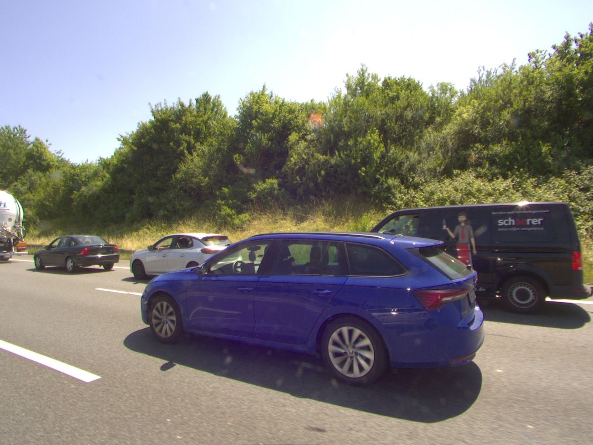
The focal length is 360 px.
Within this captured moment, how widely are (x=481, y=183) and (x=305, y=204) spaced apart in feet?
34.4

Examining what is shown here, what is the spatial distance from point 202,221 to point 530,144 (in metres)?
20.3

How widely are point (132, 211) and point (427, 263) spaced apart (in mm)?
30889

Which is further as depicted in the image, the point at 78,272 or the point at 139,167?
the point at 139,167

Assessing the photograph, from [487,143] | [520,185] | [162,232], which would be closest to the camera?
[520,185]

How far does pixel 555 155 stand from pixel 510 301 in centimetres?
1430

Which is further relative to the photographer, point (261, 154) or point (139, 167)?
point (139, 167)

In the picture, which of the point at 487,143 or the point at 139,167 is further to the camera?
the point at 139,167

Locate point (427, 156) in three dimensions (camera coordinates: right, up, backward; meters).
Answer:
(7.58, 3.68, -21.59)

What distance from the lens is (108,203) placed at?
32.9 meters

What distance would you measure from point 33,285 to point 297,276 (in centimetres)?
986

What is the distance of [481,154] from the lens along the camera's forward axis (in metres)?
20.1

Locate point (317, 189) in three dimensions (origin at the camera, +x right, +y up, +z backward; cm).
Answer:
(132, 204, -2358)

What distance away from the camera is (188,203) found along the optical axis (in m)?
27.4

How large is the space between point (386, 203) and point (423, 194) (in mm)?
2382

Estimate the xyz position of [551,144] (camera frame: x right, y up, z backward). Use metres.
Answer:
(12.23, 3.58, -18.05)

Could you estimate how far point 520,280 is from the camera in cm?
657

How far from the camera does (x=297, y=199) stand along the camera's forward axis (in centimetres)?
2466

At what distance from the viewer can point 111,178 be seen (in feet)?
116

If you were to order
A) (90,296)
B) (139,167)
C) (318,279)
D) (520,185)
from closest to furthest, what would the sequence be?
(318,279), (90,296), (520,185), (139,167)

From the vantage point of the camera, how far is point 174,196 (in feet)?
93.2

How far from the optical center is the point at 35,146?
4955 centimetres

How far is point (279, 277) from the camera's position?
3.98m
